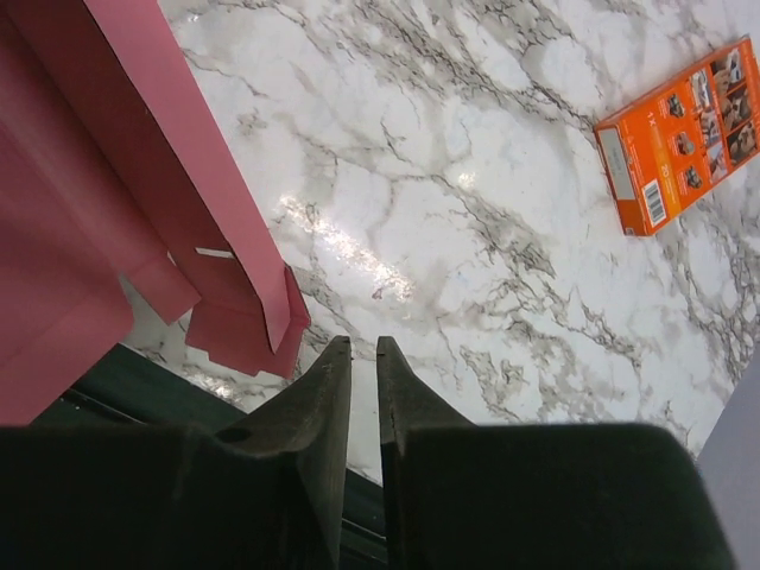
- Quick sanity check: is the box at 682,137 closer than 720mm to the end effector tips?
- Yes.
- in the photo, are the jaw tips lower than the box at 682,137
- Yes.
